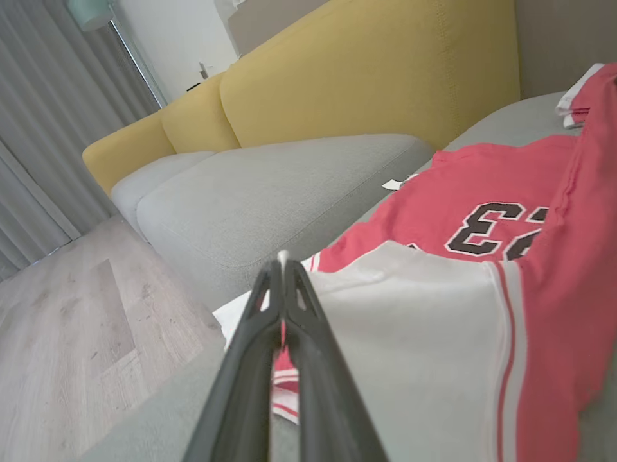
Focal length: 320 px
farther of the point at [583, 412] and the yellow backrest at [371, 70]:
the yellow backrest at [371, 70]
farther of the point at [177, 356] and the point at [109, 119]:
the point at [109, 119]
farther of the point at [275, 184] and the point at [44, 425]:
the point at [44, 425]
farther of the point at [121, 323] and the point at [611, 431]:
the point at [121, 323]
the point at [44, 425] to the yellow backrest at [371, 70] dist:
53.7 inches
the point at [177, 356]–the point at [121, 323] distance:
17.8 inches
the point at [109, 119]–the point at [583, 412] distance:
142.7 inches
